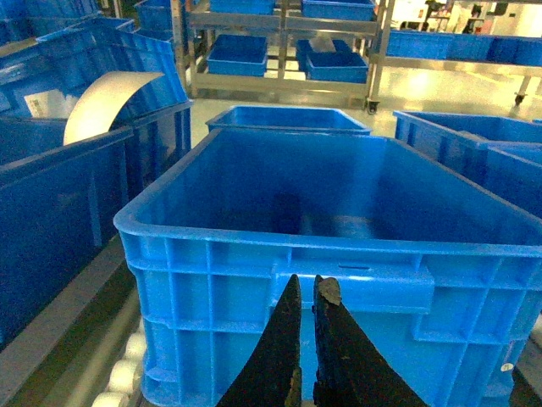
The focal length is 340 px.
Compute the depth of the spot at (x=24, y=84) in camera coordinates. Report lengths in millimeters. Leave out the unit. 594
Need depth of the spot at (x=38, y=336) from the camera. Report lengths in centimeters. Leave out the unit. 32.2
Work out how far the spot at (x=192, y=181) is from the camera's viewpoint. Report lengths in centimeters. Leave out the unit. 38.9
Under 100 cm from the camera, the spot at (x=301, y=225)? Yes.
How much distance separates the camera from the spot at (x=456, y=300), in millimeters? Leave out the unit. 237
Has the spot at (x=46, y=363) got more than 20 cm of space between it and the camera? Yes.
